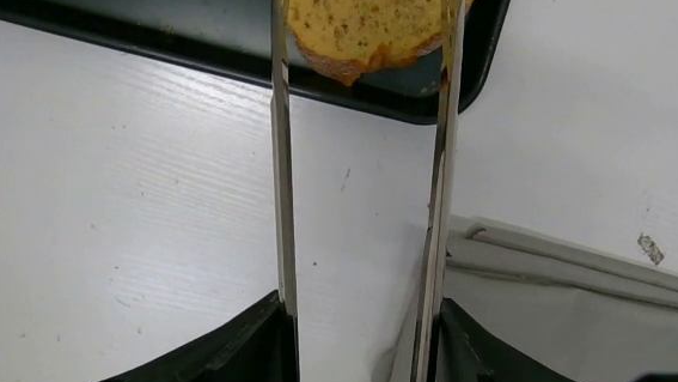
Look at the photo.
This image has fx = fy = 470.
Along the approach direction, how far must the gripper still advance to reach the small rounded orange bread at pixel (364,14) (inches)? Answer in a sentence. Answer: The remaining forward travel before the fingers are even with the small rounded orange bread at pixel (364,14) is 7 in.
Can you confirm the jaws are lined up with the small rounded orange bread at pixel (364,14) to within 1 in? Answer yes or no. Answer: Yes.
